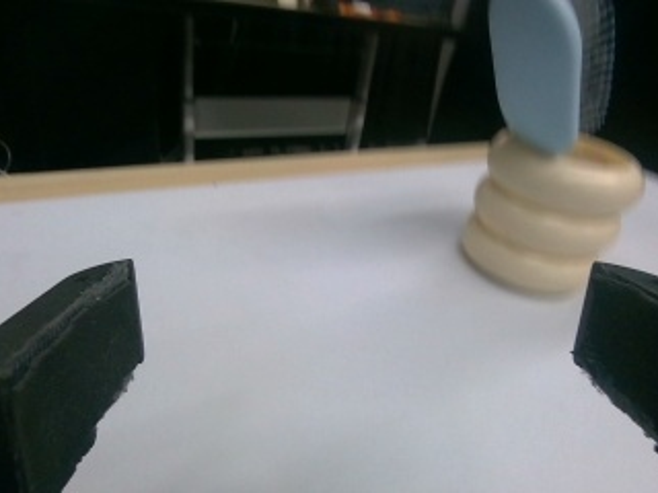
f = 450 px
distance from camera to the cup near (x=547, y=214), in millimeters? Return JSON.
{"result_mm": 299}
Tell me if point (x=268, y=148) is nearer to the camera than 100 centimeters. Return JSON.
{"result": false}
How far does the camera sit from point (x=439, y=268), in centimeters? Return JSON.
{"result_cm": 34.4}
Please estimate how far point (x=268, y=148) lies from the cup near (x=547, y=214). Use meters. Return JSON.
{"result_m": 1.901}
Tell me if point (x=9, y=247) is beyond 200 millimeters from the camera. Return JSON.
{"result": true}
